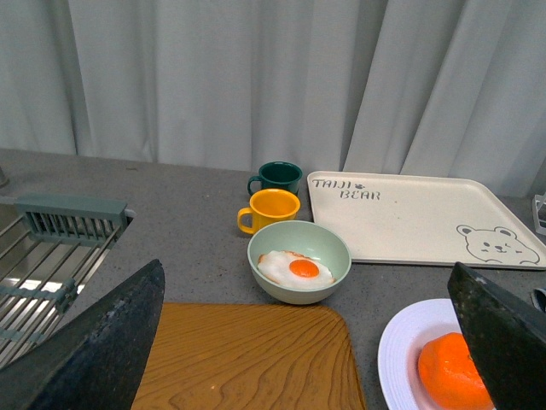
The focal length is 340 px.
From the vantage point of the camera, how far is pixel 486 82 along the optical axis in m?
0.614

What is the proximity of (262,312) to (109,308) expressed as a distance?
35.2 centimetres

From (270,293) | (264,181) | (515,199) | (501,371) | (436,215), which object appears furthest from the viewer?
(515,199)

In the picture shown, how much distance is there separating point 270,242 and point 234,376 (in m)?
0.191

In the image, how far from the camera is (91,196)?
0.639m

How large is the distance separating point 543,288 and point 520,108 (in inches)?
13.25

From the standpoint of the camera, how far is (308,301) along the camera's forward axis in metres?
0.406

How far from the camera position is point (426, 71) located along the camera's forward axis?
615 millimetres

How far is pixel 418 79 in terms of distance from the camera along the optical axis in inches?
24.39

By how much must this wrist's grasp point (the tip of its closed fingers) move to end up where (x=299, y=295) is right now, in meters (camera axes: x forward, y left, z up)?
(0.292, -0.020, -0.081)

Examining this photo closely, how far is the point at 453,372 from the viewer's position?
0.321 meters

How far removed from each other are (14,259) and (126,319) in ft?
2.086

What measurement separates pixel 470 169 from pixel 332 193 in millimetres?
305

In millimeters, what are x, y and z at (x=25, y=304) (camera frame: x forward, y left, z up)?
(478, 351, -134)

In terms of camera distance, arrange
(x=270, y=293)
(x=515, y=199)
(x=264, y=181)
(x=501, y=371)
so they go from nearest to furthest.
(x=501, y=371) → (x=270, y=293) → (x=264, y=181) → (x=515, y=199)

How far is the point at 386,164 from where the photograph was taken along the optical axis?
72.0 centimetres

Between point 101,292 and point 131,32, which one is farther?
point 131,32

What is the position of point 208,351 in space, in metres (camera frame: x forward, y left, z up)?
(0.364, 0.069, -0.152)

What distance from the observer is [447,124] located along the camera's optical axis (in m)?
0.648

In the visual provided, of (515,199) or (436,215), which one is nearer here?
(436,215)

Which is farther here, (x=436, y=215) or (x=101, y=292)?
(x=436, y=215)

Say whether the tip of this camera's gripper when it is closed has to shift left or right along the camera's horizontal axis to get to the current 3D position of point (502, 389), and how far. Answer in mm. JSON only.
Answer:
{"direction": "right", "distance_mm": 43}

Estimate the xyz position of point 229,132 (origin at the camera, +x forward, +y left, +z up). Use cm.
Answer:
(69.5, 8.9, 15.7)

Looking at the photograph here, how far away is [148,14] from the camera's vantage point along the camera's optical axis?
59.6cm

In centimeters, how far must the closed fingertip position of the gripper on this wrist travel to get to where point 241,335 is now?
31.0

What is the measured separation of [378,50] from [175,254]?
47.5cm

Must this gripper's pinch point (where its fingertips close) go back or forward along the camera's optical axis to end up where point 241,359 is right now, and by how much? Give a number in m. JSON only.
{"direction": "forward", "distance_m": 0.257}
